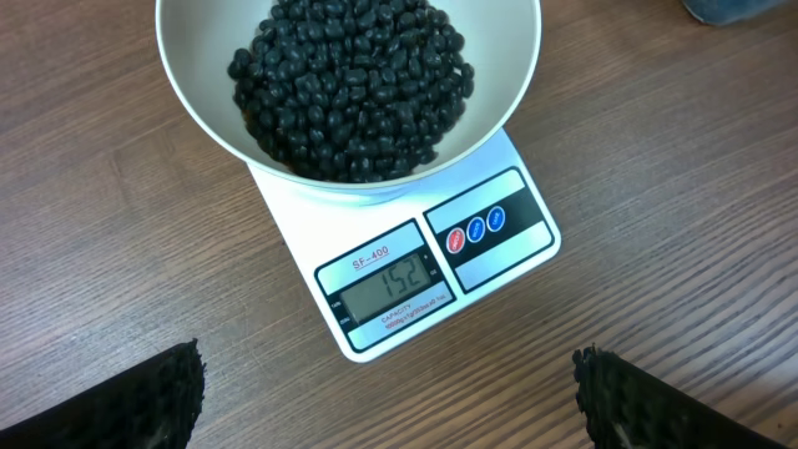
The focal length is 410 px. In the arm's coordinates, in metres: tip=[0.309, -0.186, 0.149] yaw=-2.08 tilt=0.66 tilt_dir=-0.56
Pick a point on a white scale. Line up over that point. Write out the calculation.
White scale: pixel (403, 257)
Where the gripper would land: (388, 333)
Error right in the picture ~ 0.008 m
Error up in the picture ~ 0.045 m
Picture right, in the arm's axes = (cos(yaw), sin(yaw)) = (cos(-2.08), sin(-2.08)) = (-0.487, -0.873)
Picture up, in the arm's axes = (-sin(yaw), cos(yaw)) = (0.873, -0.487)
Move = error right * picture right + error up * picture up = 0.008 * (-0.487, -0.873) + 0.045 * (0.873, -0.487) = (0.035, -0.029) m
New position = tip + move = (0.309, -0.186) + (0.035, -0.029) = (0.344, -0.215) m
Distance to move = sqrt(0.035**2 + (-0.029)**2) = 0.045 m
Lined up before moving (within 0.02 m)? 0.045 >= 0.02, so no
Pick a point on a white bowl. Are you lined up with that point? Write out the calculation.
White bowl: pixel (203, 26)
Where the gripper would land: (388, 333)
Error right in the picture ~ -0.096 m
Error up in the picture ~ 0.151 m
Picture right, in the arm's axes = (cos(yaw), sin(yaw)) = (cos(-2.08), sin(-2.08)) = (-0.487, -0.873)
Picture up, in the arm's axes = (-sin(yaw), cos(yaw)) = (0.873, -0.487)
Move = error right * picture right + error up * picture up = -0.096 * (-0.487, -0.873) + 0.151 * (0.873, -0.487) = (0.179, 0.010) m
New position = tip + move = (0.309, -0.186) + (0.179, 0.010) = (0.488, -0.176) m
Distance to move = sqrt(0.179**2 + 0.010**2) = 0.179 m
Lined up (within 0.02 m)? 0.179 >= 0.02, so no
